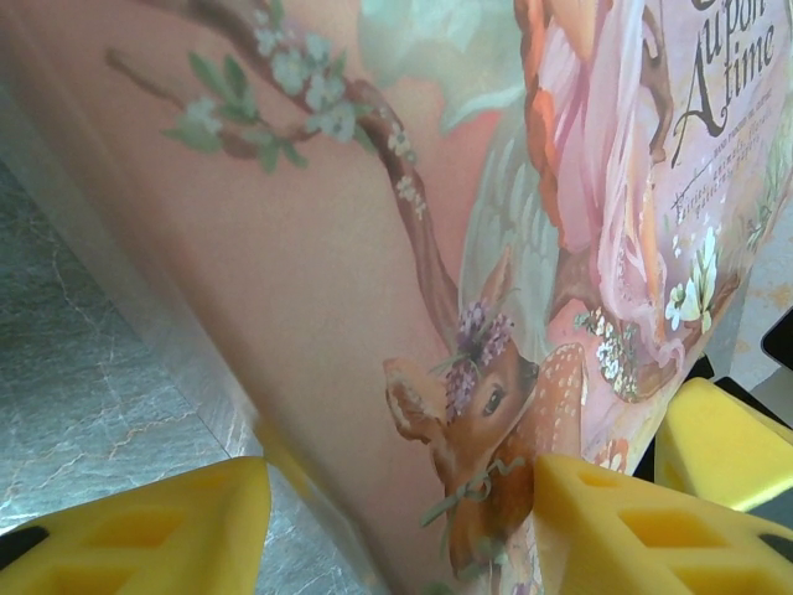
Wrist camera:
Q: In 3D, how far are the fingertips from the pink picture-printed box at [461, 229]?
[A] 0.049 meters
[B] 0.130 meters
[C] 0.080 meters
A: A
